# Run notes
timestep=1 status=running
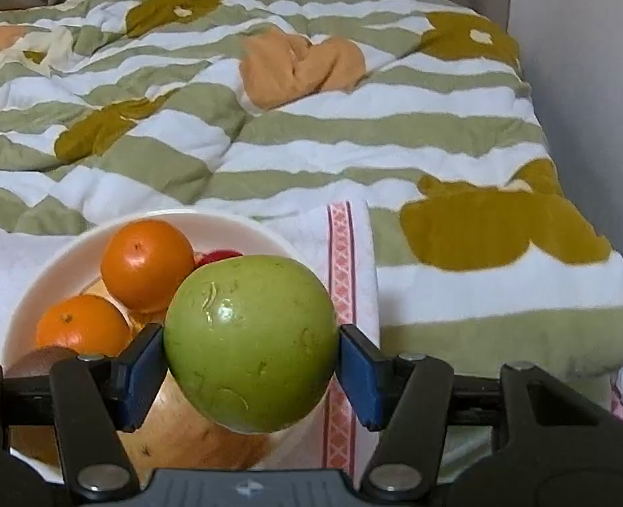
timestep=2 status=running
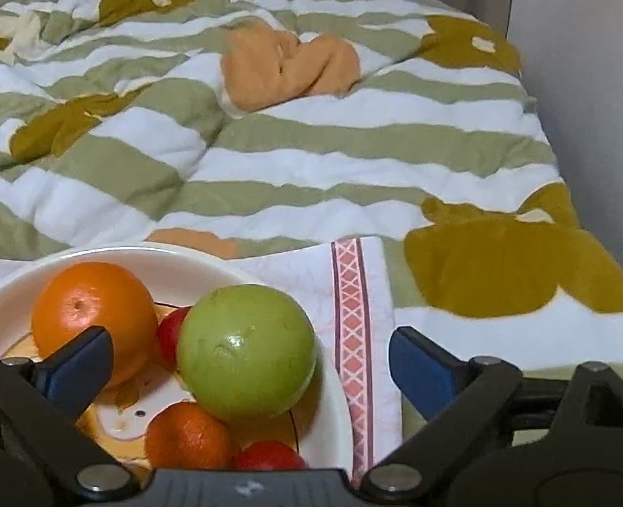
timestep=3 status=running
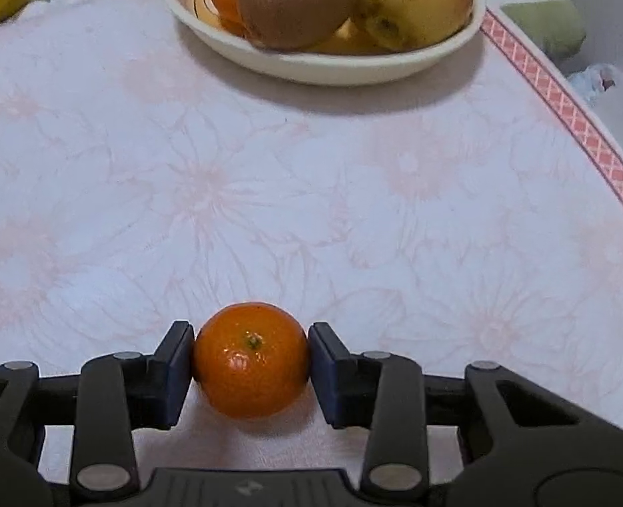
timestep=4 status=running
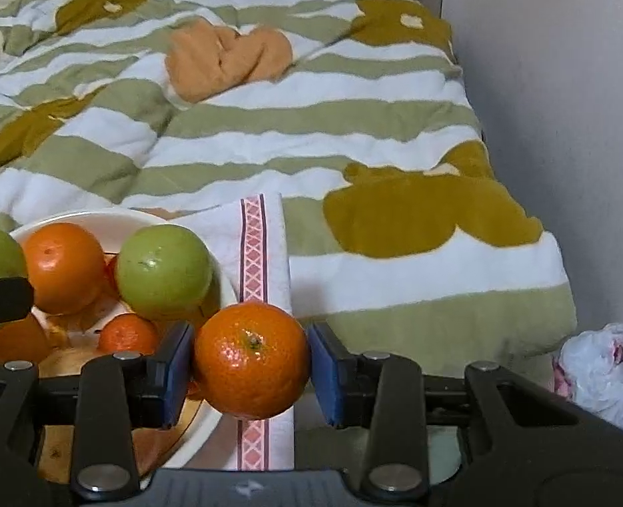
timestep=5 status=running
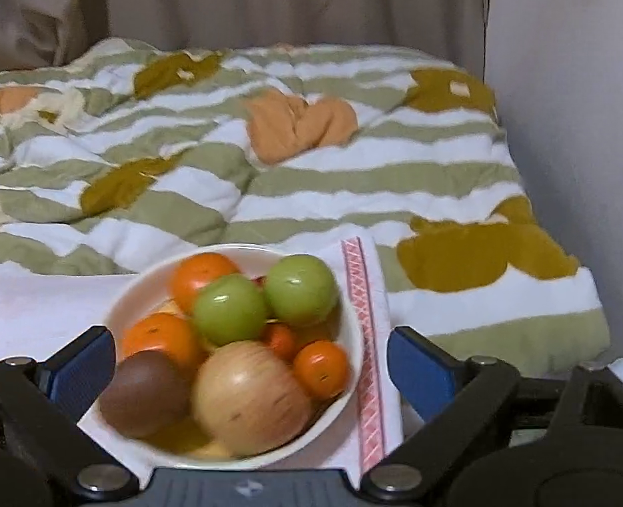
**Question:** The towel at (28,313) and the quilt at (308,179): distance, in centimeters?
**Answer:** About 55.3 cm.

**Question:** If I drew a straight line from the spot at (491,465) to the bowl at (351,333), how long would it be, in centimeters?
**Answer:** 29.7 cm

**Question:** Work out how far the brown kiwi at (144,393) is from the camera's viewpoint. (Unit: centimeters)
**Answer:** Estimated at 28.6 cm.

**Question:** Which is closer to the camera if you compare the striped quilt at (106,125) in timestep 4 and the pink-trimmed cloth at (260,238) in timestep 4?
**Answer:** The closer one is the pink-trimmed cloth.

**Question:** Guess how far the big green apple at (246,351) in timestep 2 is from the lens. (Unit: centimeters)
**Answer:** Looks like 17.7 cm.

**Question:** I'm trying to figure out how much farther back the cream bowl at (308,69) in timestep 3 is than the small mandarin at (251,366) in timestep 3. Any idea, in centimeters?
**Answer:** Estimated 10.1 cm.

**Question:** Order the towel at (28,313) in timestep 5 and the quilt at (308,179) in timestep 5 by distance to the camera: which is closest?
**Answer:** The towel is the nearer one.

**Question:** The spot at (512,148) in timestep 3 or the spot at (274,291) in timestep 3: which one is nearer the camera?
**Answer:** The closer one is the spot at (274,291) in timestep 3.

